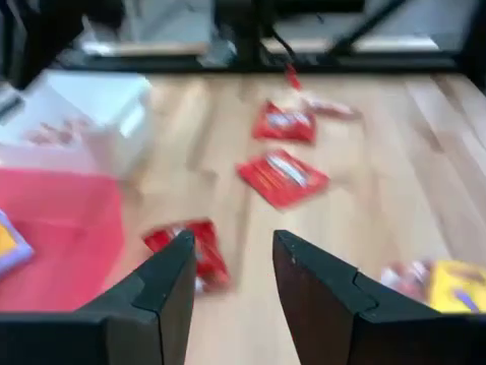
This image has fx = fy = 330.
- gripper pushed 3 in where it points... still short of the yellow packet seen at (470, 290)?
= yep
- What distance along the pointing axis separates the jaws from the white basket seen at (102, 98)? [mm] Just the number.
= 385
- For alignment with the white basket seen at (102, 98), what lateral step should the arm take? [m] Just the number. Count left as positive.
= 0.158
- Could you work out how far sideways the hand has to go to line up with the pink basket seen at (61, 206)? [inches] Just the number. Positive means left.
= 6.3
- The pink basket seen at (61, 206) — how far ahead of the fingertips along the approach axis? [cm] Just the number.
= 21.5
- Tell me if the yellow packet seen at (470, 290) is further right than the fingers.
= yep
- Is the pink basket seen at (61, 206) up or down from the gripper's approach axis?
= down
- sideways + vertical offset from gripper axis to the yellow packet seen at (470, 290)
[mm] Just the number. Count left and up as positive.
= (-188, -101)
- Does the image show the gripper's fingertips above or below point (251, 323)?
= above
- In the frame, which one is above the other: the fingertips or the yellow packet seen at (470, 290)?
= the fingertips
